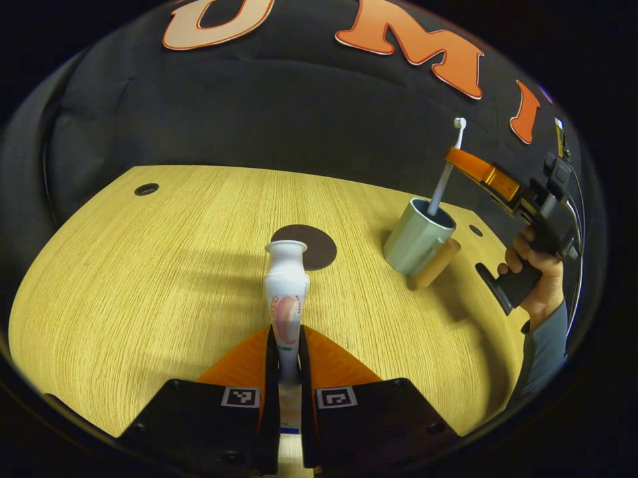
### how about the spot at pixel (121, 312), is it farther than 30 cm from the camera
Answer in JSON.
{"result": false}

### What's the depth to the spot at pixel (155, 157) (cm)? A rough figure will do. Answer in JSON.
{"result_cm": 43}

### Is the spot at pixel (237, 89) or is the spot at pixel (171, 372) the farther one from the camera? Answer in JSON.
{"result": "spot at pixel (237, 89)"}

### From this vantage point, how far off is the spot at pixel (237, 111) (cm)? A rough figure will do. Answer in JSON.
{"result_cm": 39}

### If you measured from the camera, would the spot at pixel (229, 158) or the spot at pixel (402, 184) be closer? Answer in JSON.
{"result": "spot at pixel (229, 158)"}

